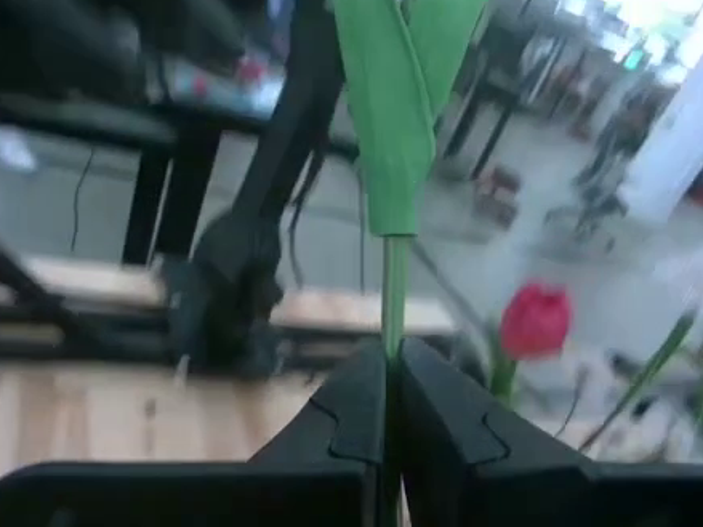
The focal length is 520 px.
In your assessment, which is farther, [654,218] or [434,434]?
[654,218]

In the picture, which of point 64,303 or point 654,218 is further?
point 654,218

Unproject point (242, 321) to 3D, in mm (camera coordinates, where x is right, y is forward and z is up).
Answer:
(-121, 573, -64)

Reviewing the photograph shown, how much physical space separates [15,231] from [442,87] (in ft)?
7.617

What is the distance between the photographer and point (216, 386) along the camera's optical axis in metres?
0.564

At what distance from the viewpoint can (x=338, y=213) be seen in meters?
3.387

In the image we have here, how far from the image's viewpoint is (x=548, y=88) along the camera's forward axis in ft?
14.682

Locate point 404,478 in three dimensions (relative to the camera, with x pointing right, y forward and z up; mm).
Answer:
(9, 89, -37)

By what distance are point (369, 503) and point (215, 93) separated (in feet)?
3.378

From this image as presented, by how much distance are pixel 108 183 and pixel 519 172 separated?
3.552 m

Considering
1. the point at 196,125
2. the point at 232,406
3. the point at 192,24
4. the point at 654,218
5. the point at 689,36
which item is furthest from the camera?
the point at 654,218

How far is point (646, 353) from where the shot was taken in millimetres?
3177

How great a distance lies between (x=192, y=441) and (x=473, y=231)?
142.06 inches

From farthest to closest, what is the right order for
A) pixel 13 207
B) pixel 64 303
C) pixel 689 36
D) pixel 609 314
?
pixel 689 36
pixel 609 314
pixel 13 207
pixel 64 303

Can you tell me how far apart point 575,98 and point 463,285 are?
7.833 ft

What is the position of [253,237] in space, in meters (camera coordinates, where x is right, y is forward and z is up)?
(-0.097, 0.515, 0.025)

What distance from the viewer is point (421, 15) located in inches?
4.13

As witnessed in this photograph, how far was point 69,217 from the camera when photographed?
221.2cm

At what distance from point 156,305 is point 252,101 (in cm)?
53.1

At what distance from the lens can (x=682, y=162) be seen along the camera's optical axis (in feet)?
13.957

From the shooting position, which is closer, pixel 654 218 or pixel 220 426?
pixel 220 426

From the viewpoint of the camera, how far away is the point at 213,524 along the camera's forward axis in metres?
0.036

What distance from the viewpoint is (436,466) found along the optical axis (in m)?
0.071
